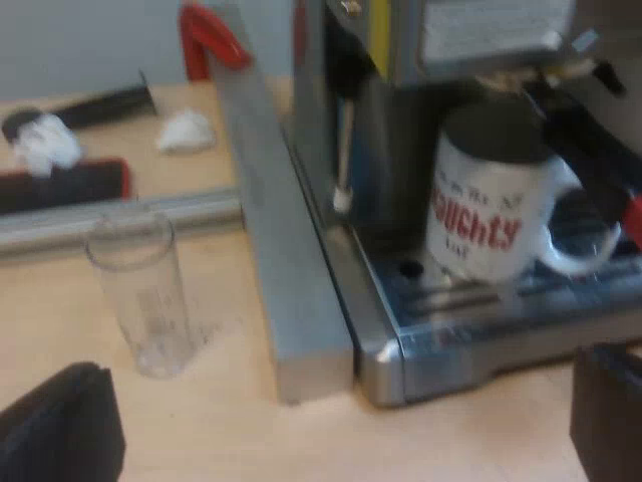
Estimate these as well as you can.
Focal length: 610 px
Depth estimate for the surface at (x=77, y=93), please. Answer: 709mm
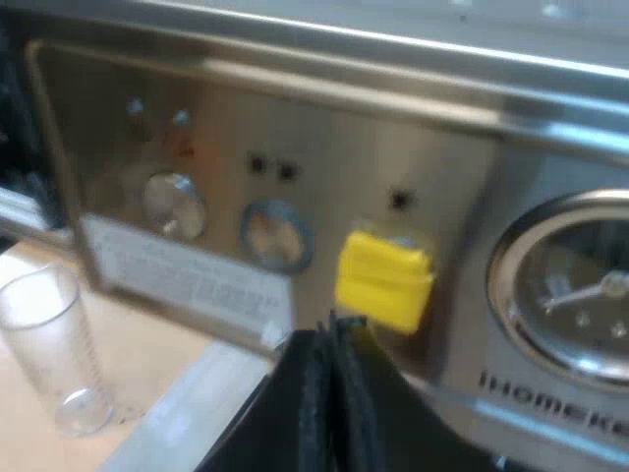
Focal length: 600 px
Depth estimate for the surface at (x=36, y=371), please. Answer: 380mm
